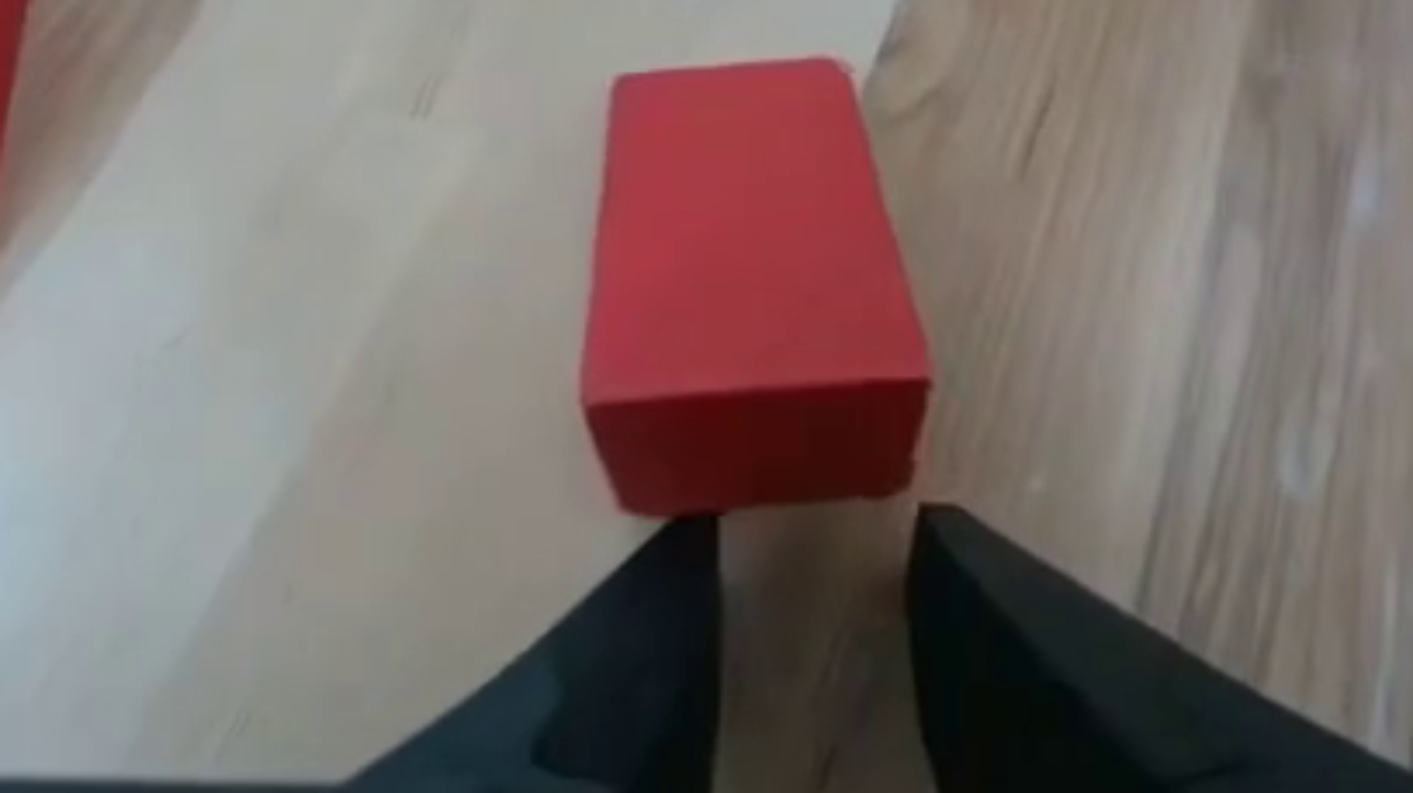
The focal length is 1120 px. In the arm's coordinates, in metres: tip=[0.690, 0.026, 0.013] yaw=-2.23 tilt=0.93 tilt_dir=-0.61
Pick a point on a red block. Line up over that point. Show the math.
Red block: pixel (753, 261)
Spot straight below the gripper: (812, 558)
Error right in the image ≈ -0.005 m
Error up in the image ≈ 0.015 m
Image right, in the arm's axes = (cos(yaw), sin(yaw)) = (cos(-2.23), sin(-2.23)) = (-0.612, -0.790)
Image up, in the arm's axes = (-sin(yaw), cos(yaw)) = (0.790, -0.612)
Move = error right · image right + error up · image up = -0.005 · (-0.612, -0.790) + 0.015 · (0.790, -0.612) = (0.015, -0.005) m
Target = tip + move = (0.690, 0.026) + (0.015, -0.005) = (0.705, 0.021) m
Distance to move = √(0.015² + (-0.005)²) = 0.016 m
Lined up already (within 0.02 m)? 0.016 < 0.02, so yes
